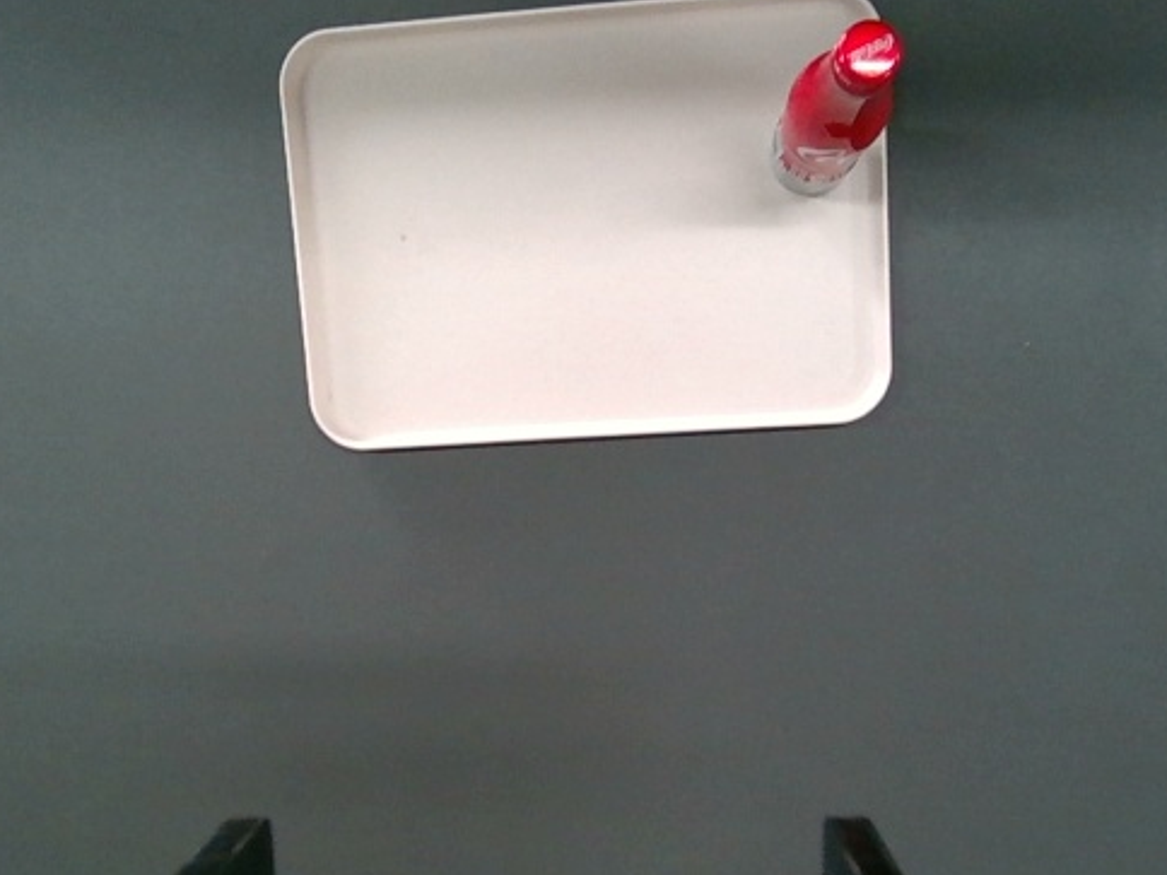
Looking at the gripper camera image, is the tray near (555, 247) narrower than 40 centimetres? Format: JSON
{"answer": true}
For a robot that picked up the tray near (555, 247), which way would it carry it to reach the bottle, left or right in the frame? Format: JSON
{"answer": "right"}
